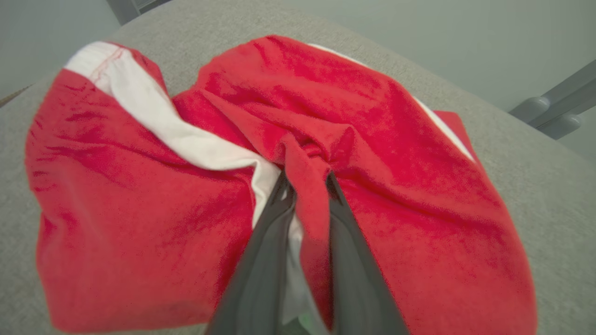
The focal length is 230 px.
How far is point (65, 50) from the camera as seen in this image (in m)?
0.412

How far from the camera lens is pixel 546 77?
375mm

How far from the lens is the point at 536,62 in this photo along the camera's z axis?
1.205 feet

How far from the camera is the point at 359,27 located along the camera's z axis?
1.588 feet

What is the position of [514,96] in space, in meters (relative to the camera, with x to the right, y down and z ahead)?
(0.425, -0.124, 0.427)

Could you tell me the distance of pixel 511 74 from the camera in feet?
1.322

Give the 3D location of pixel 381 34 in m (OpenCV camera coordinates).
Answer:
(0.177, -0.265, 0.476)

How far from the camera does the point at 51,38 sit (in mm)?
383

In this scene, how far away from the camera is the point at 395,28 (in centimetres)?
45.3

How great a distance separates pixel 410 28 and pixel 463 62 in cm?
12.3

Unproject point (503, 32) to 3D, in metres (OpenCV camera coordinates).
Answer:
(0.344, -0.213, 0.362)

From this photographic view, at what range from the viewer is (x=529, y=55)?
14.38 inches

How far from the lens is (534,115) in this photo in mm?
424
